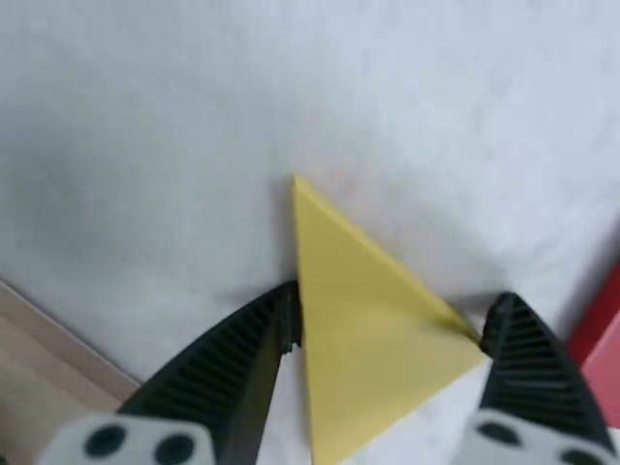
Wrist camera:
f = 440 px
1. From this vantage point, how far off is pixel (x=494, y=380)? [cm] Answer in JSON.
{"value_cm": 8.7}
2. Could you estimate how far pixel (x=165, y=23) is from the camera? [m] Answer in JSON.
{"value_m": 0.096}
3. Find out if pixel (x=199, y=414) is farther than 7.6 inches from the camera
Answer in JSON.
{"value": false}
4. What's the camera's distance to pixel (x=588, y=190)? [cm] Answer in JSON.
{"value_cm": 10.4}
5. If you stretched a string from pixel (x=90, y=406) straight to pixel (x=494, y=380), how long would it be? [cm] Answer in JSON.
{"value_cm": 11.8}
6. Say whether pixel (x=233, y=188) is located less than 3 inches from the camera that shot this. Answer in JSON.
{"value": false}
